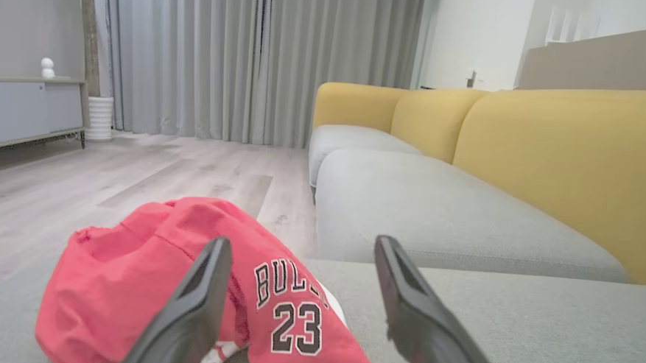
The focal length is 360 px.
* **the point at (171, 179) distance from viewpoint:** 7 ft
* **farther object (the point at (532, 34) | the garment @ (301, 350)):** The point at (532, 34)
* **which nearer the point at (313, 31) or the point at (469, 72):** The point at (469, 72)
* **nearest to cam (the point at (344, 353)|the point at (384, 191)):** The point at (344, 353)
